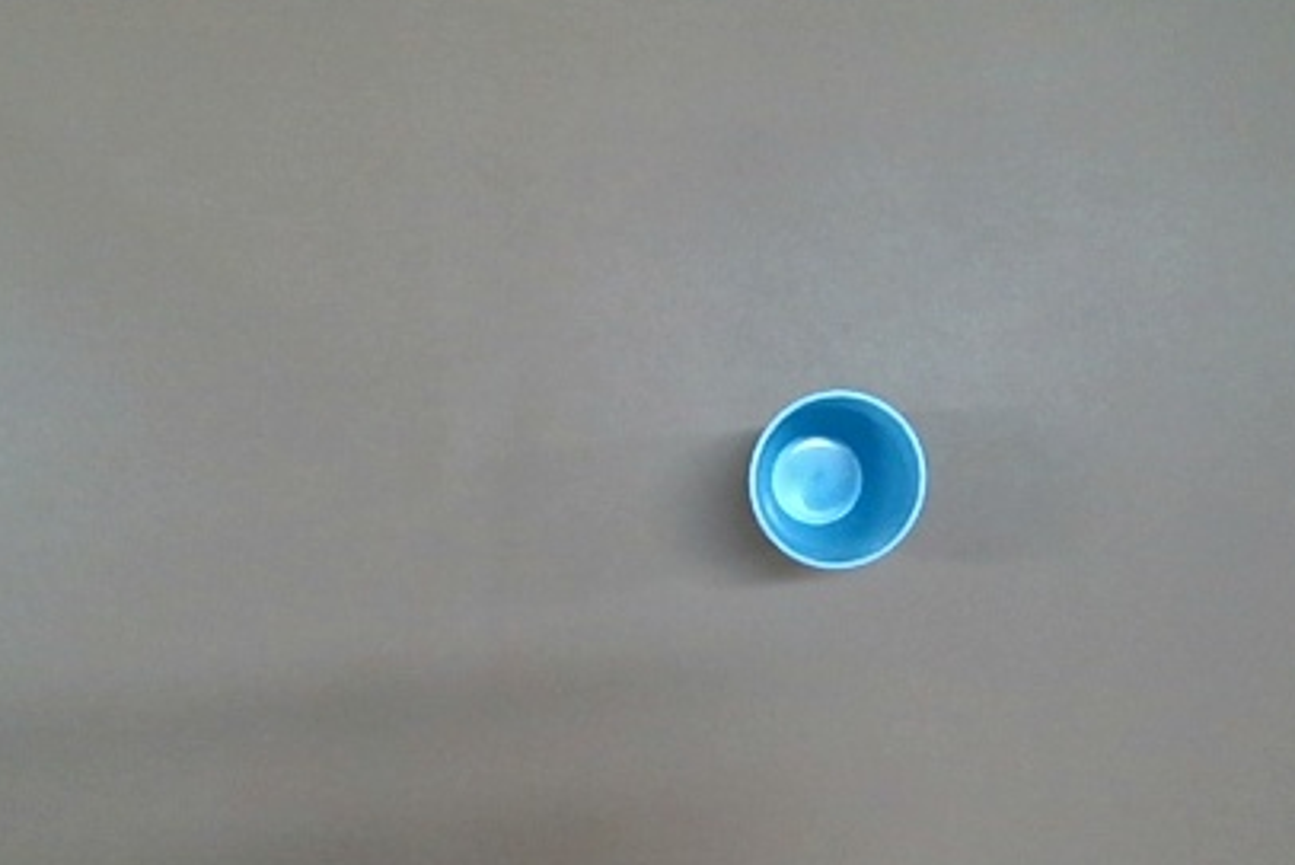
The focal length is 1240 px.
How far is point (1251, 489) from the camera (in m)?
0.646
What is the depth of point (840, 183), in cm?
63.1
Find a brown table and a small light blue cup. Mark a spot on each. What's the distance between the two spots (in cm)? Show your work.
Brown table: pixel (138, 327), depth: about 65.1 cm
Small light blue cup: pixel (837, 489), depth: about 63.5 cm
Difference across the image: about 37.8 cm
Depth difference = 65.1 - 63.5 = 1.6 cm
Distance = sqrt(difference across the image^2 + depth difference^2) = sqrt(37.8^2 + 1.6^2) = 37.8 cm
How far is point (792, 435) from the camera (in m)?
0.629
